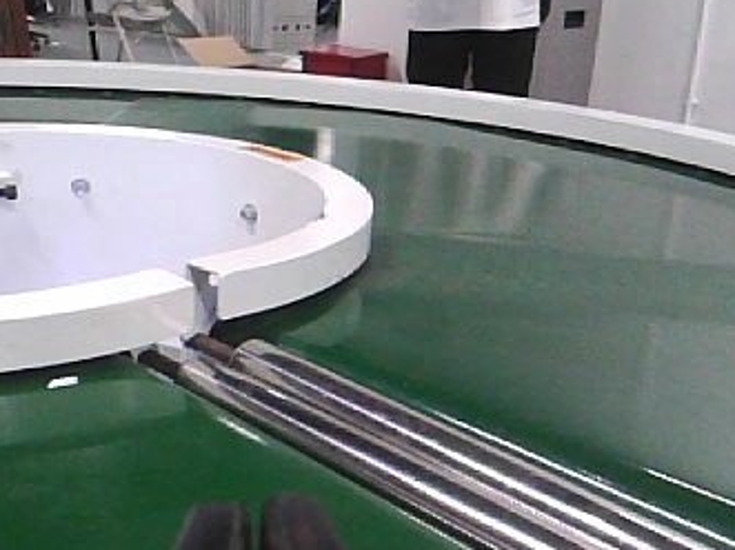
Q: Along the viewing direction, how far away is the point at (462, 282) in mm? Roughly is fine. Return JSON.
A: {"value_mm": 837}
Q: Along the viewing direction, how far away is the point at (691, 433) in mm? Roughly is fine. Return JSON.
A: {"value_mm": 612}
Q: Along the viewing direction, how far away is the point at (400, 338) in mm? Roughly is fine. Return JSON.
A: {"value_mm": 718}
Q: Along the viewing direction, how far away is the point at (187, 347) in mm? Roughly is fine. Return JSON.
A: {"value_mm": 666}
